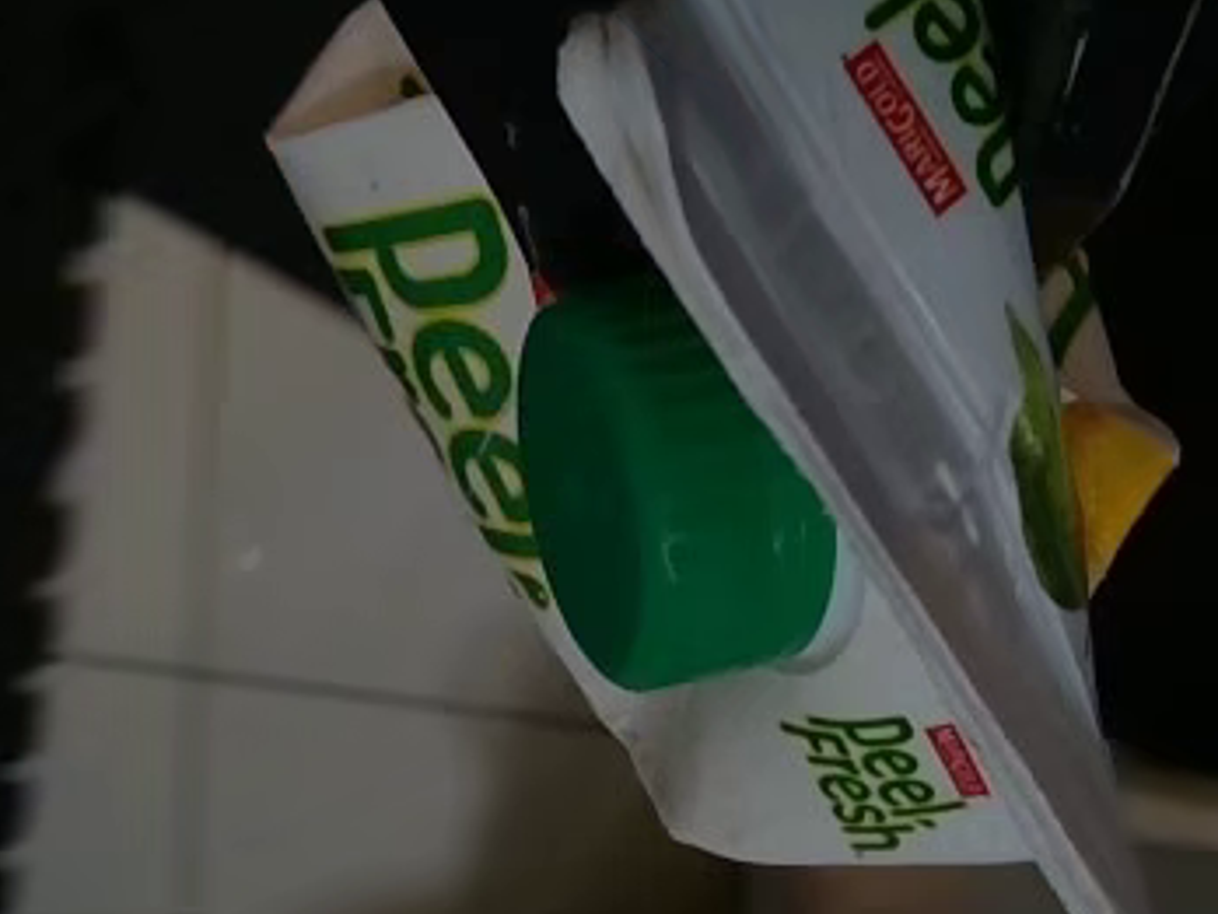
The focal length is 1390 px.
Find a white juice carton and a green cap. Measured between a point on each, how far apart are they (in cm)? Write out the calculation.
White juice carton: pixel (775, 285), depth ≈ 6.8 cm
Green cap: pixel (663, 492), depth ≈ 7.7 cm
Offset across the image ≈ 1.2 cm
Depth offset = 7.7 − 6.8 = 0.9 cm
Distance = √(offset across the image² + depth offset²) = √(1.2² + 0.9²) = 1.5 cm
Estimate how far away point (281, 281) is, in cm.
69.0
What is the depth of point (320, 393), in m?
0.704
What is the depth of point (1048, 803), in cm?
7.9
